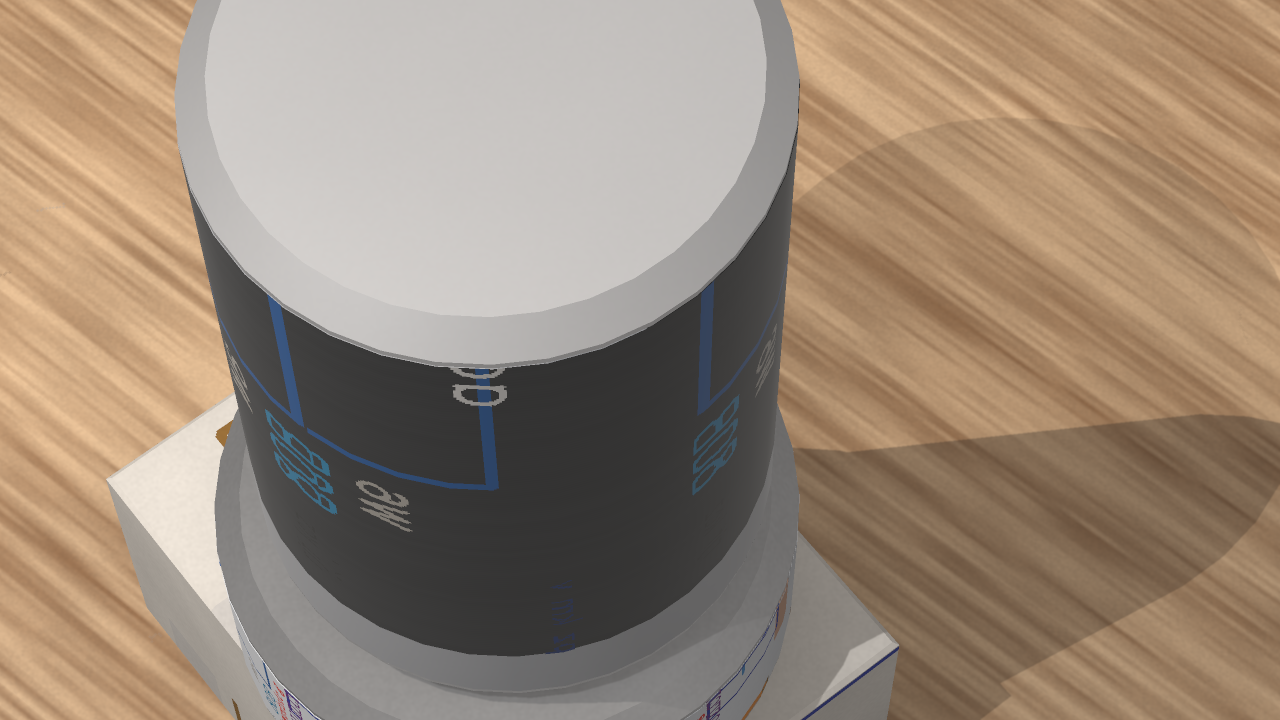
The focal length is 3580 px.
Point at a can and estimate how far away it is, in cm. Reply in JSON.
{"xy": [499, 310], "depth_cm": 40.6}
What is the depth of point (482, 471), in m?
0.433
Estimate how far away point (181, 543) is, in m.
0.552
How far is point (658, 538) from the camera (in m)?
0.466
